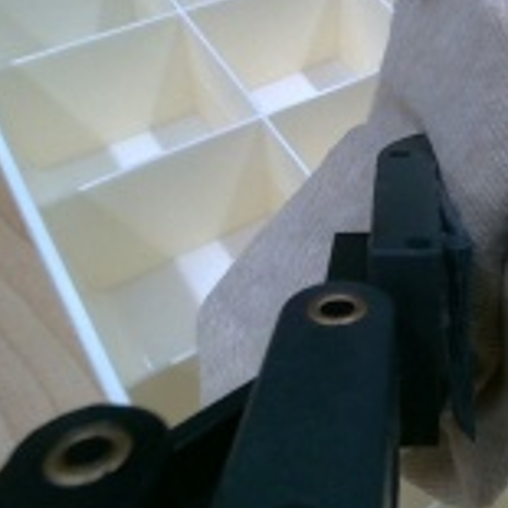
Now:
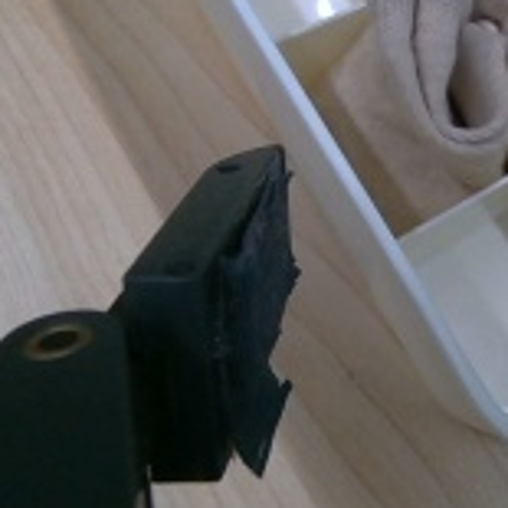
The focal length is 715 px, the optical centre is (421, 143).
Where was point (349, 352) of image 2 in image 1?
out of view
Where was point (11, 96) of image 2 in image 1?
out of view
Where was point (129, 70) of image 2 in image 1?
[13, 399]
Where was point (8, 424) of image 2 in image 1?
on the gripper
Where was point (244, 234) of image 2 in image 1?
on the gripper
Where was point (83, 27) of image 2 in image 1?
out of view
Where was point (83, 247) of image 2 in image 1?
out of view
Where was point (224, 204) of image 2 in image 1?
on the gripper
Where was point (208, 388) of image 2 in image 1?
on the gripper
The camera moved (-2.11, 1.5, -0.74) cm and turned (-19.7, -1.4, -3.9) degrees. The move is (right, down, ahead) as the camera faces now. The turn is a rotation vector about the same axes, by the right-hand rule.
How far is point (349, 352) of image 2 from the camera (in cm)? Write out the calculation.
In image 1: out of view, so can't triangulate
Depth ≈ 19.6 cm
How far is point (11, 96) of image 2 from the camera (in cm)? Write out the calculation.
In image 1: out of view, so can't triangulate
Depth ≈ 21.0 cm
